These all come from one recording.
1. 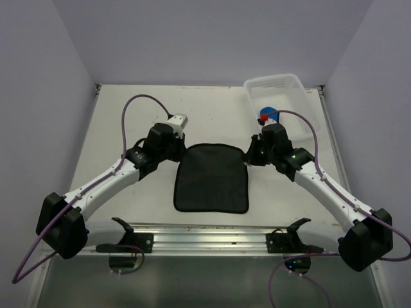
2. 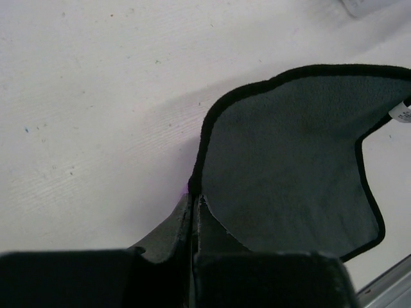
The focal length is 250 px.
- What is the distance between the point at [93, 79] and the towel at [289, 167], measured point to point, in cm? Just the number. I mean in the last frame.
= 25.0
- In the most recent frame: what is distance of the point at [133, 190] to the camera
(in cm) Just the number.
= 27.8
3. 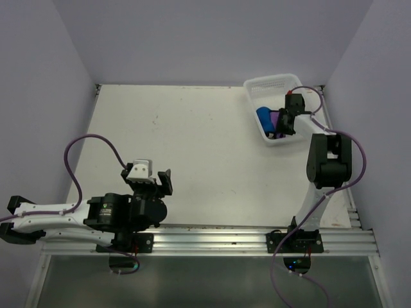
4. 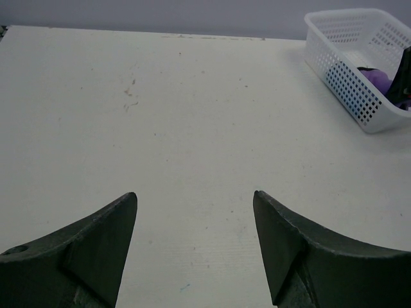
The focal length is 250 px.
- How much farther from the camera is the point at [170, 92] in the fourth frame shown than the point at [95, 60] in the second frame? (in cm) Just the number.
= 26.4
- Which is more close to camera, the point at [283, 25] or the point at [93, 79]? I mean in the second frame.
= point at [93, 79]
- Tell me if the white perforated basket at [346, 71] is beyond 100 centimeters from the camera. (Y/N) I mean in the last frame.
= N.
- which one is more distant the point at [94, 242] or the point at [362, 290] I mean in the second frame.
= point at [362, 290]
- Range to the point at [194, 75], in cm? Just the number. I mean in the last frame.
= 58.1
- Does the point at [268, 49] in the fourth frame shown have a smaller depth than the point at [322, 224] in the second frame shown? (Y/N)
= N.
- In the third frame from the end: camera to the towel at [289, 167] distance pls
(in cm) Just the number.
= 30.7
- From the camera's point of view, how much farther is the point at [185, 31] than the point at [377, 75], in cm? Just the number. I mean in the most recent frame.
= 13.1
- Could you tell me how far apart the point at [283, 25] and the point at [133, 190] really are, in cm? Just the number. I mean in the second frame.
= 29.0
